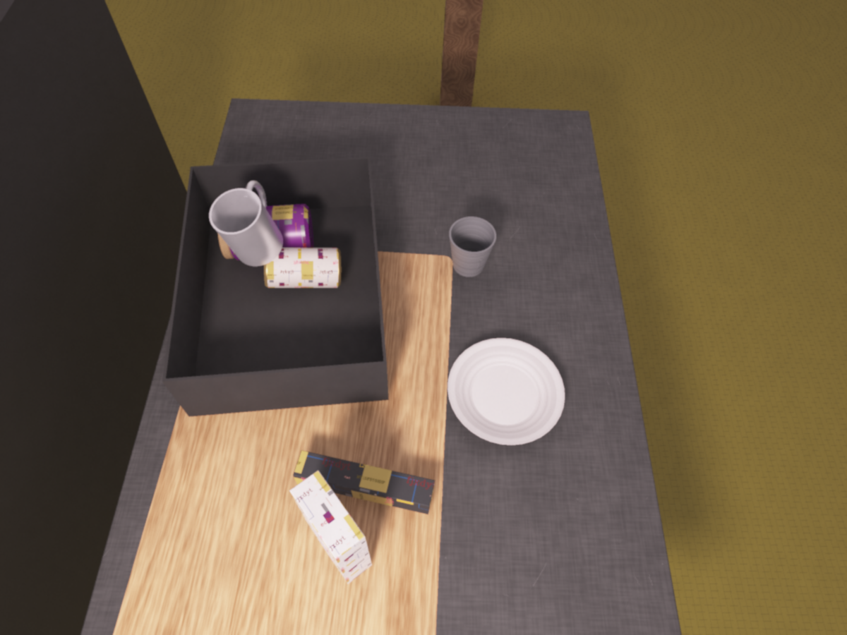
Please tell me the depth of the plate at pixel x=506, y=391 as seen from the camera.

Roughly 95.6cm.

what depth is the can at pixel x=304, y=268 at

Roughly 99.1cm.

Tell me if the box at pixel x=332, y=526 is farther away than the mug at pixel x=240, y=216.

No.

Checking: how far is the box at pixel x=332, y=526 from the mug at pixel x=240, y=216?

Roughly 52.2cm.

